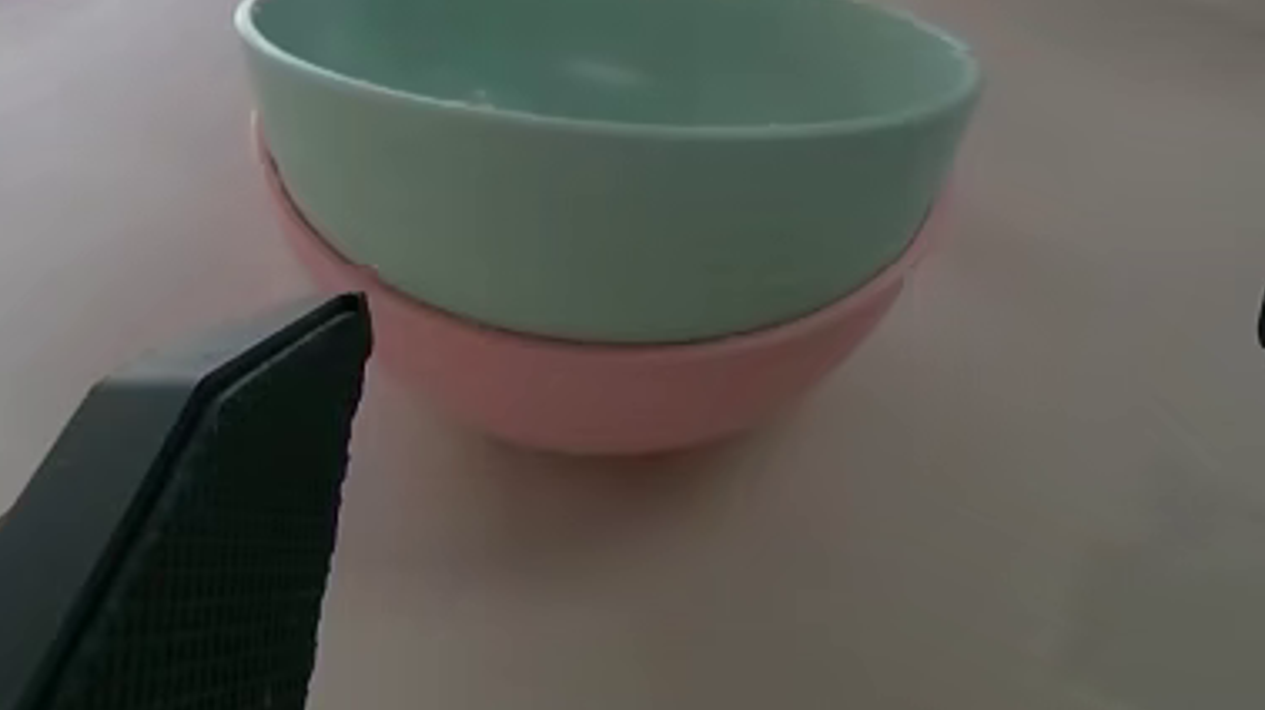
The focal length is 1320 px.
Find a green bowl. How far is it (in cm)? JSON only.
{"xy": [570, 145], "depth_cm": 18.1}
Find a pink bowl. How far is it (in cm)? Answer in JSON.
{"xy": [570, 396], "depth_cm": 21.0}
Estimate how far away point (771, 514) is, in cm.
22.9
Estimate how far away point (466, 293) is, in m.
0.201
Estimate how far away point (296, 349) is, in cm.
8.6
